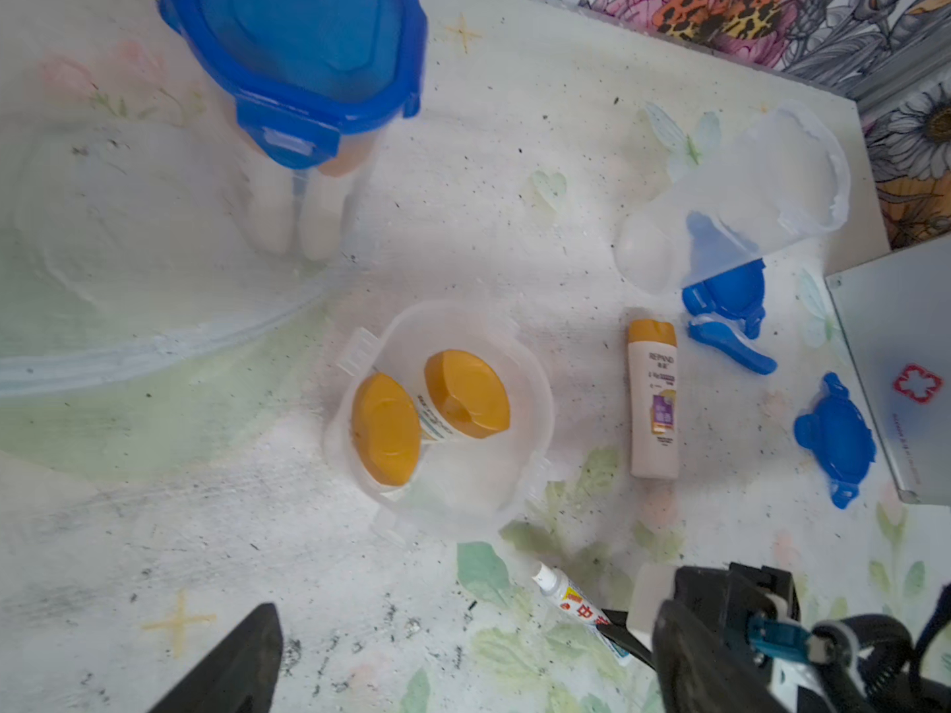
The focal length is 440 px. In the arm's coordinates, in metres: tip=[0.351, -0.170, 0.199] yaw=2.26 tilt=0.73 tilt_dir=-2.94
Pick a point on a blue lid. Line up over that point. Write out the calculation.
Blue lid: pixel (317, 63)
Where the gripper would land: (353, 518)
Gap right in the picture ≈ -0.037 m
Gap up in the picture ≈ 0.160 m
Picture right, in the arm's axes = (cos(yaw), sin(yaw)) = (cos(2.26), sin(2.26)) = (-0.636, 0.772)
Picture up, in the arm's axes = (-sin(yaw), cos(yaw)) = (-0.772, -0.636)
Move = gap right · picture right + gap up · picture up = -0.037 · (-0.636, 0.772) + 0.160 · (-0.772, -0.636) = (-0.100, -0.130) m
Goal = tip + move = (0.351, -0.170) + (-0.100, -0.130) = (0.251, -0.300) m
Distance to move = √((-0.100)² + (-0.130)²) = 0.164 m
Already lined up (within 0.02 m)? 0.164 ≥ 0.02, so no
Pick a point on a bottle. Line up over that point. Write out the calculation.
Bottle: pixel (651, 338)
Where the gripper would land: (353, 518)
Gap right in the picture ≈ 0.228 m
Gap up in the picture ≈ 0.122 m
Picture right, in the arm's axes = (cos(yaw), sin(yaw)) = (cos(2.26), sin(2.26)) = (-0.636, 0.772)
Picture up, in the arm's axes = (-sin(yaw), cos(yaw)) = (-0.772, -0.636)
Move = gap right · picture right + gap up · picture up = 0.228 · (-0.636, 0.772) + 0.122 · (-0.772, -0.636) = (-0.239, 0.098) m
Goal = tip + move = (0.351, -0.170) + (-0.239, 0.098) = (0.112, -0.072) m
Distance to move = √((-0.239)² + 0.098²) = 0.258 m
Already lined up (within 0.02 m)? 0.258 ≥ 0.02, so no
